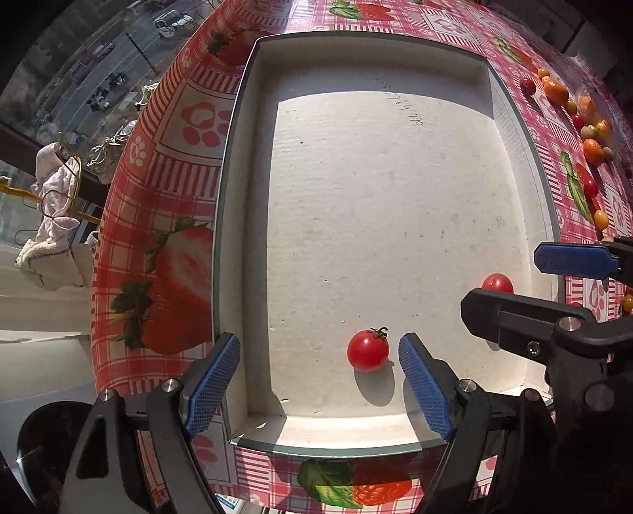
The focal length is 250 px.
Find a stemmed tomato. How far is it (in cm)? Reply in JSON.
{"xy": [368, 351], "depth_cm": 11.5}
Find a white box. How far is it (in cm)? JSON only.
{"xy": [396, 435], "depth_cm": 10.8}
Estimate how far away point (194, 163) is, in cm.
14.2
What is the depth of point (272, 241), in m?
0.143
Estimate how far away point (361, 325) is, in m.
0.135
